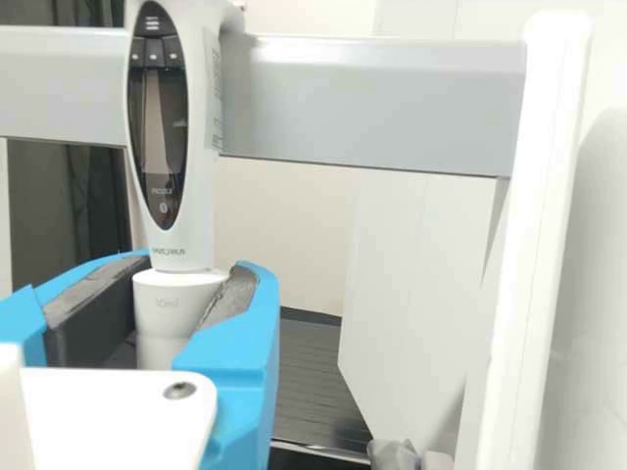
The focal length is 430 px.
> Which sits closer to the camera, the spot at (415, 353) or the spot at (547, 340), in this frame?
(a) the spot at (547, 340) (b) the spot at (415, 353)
(a)
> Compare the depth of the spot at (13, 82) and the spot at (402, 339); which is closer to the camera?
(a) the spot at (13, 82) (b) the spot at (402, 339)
(a)
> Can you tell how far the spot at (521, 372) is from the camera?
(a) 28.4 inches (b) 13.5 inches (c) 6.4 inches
(c)
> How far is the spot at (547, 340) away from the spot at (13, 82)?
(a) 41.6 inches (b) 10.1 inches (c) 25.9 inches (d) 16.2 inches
(b)
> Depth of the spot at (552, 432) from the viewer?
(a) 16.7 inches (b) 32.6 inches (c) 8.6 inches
(c)
